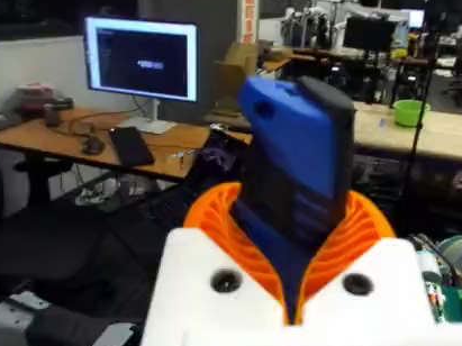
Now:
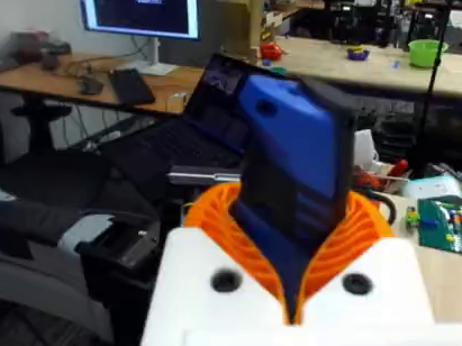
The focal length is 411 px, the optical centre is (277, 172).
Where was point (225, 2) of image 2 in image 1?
[221, 64]
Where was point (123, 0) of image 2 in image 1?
[126, 64]
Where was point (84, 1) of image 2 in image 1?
[90, 63]
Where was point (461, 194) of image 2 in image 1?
[438, 270]
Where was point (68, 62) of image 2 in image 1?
[70, 118]
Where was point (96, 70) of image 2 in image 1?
[97, 128]
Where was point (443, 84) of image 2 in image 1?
[426, 144]
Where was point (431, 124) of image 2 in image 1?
[415, 180]
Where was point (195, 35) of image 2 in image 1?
[193, 98]
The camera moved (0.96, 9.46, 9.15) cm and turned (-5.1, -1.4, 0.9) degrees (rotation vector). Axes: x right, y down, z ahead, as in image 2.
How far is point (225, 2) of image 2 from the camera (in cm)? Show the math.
In image 1: (221, 64)
Lens distortion: small
Without the rotation = (221, 64) rotated by (5.1, 1.4, -0.9) degrees = (228, 25)
Parallax in y = 25 - 2 = 23 px
Pixels from centre = 25 - 172 = -147 px
Depth = (focal length * move down - pixels from centre * move ahead) / parallax = (411 * 9.46 - (-147) * 9.15) / 23 = (3888.06 - (-1345.05)) / 23 = 5233.11 / 23 = 227.5 cm
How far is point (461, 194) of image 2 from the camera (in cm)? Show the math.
In image 1: (438, 270)
Lens distortion: small
Without the rotation = (438, 270) rotated by (5.1, 1.4, -0.9) degrees = (448, 230)
Parallax in y = 230 - 194 = 36 px
Pixels from centre = 230 - 172 = 58 px
Depth = (focal length * move down - pixels from centre * move ahead) / parallax = (411 * 9.46 - 58 * 9.15) / 36 = (3888.06 - 530.7) / 36 = 3357.36 / 36 = 93.3 cm
